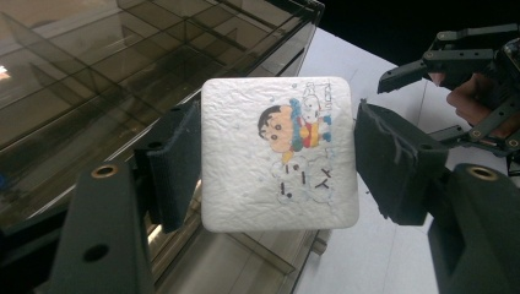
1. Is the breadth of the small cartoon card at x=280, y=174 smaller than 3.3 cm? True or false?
False.
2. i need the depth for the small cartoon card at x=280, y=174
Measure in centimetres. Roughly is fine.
9 cm.
